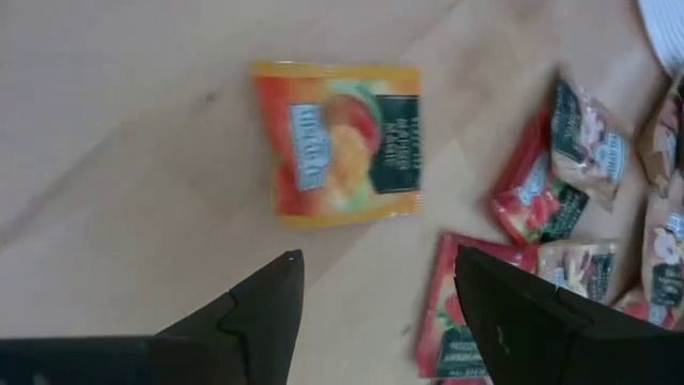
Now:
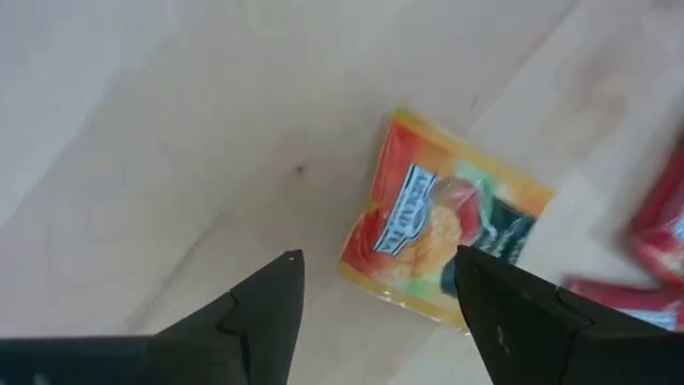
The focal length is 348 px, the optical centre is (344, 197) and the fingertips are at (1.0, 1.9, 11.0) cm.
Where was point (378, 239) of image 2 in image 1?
[299, 180]
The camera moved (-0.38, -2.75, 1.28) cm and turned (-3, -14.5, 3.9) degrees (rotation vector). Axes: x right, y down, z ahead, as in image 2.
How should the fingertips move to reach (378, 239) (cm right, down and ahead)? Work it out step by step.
In image 1: (299, 180)
Lens distortion: small
Corrected for the turn = (299, 180) rotated by (3, 14.5, -3.9) degrees = (386, 162)
Disparity in y = 162 - 239 = -77 px
Pixels from centre = 162 - 197 = -35 px
Depth = (focal length × move down - pixels from centre × move ahead) / disparity = (348 × (-2.75) - (-35) × 1.28) / (-77) = (-957 - (-44.8)) / (-77) = -912.2 / (-77) = 11.8 cm
Right of the camera = (x - centre x) × depth / focal length = (378 - 344) × 11.8 / 348 = 1.2 cm
Down from the camera = (y - centre y) × depth / focal length = (239 - 197) × 11.8 / 348 = 1.4 cm
From the fingertips = (right, down, depth) - fingertips = (1.2, 1.4, 11.8) - (1.0, 1.9, 11.0) = (0.2, -0.5, 0.8) cm
Between the fingers? maybe
